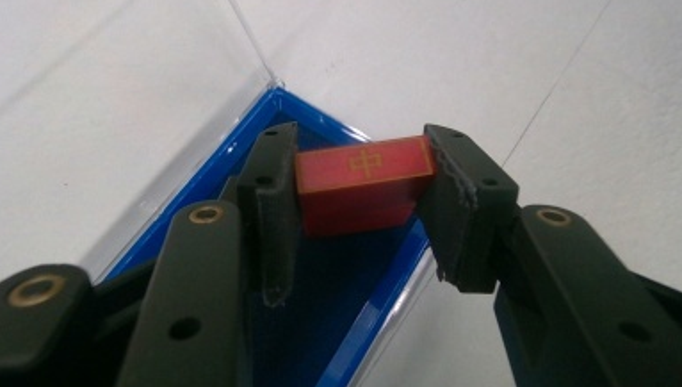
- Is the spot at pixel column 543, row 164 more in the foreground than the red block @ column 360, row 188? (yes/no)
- no
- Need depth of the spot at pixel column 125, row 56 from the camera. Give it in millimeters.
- About 175 millimeters from the camera.
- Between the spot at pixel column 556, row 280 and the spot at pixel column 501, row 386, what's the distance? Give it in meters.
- Estimated: 0.09 meters.
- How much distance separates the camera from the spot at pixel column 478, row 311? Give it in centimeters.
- That's 14 centimeters.
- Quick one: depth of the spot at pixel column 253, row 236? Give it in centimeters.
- Around 8 centimeters.
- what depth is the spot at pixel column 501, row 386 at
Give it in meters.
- 0.13 meters, roughly.
